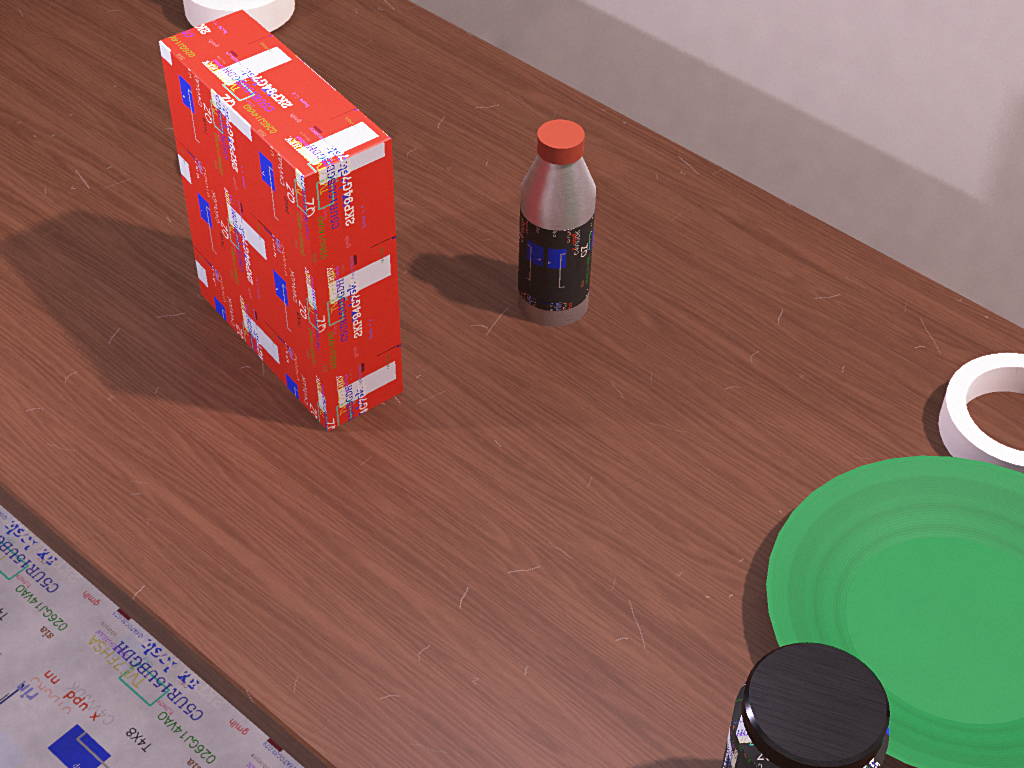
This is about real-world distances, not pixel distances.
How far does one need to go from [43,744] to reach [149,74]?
0.740 metres

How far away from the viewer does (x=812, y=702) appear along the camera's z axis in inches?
30.34

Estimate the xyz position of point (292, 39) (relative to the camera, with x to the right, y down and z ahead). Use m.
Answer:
(-0.183, -0.287, 1.348)

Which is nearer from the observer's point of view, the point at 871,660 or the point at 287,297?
the point at 871,660

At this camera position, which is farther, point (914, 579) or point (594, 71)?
point (594, 71)

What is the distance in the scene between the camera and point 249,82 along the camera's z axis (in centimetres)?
95.3

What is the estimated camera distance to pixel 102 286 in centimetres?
113.8

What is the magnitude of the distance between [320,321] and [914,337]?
41.8 centimetres

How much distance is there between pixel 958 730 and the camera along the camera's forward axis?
0.894m

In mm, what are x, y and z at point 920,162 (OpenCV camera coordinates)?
(369, -200, 1460)

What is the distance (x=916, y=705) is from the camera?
2.978 feet

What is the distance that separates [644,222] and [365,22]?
337 millimetres

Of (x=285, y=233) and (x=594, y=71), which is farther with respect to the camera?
(x=594, y=71)

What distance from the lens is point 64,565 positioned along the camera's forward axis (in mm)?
1823

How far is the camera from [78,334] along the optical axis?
1104 millimetres

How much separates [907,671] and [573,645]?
191 mm

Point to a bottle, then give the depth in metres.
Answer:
(556, 228), 1.053 metres

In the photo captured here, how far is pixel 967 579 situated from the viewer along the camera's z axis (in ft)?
3.179
